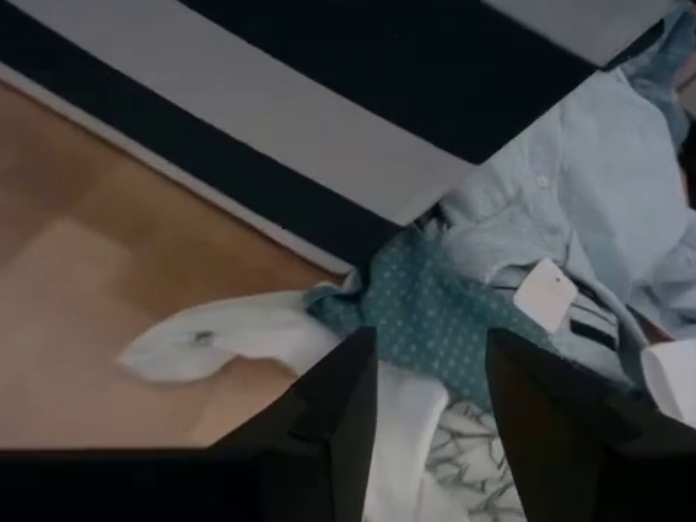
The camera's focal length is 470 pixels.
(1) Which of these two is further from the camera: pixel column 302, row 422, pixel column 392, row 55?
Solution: pixel column 392, row 55
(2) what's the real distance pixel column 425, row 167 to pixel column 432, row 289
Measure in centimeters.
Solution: approximately 7.8 cm
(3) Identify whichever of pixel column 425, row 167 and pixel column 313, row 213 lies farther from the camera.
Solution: pixel column 313, row 213
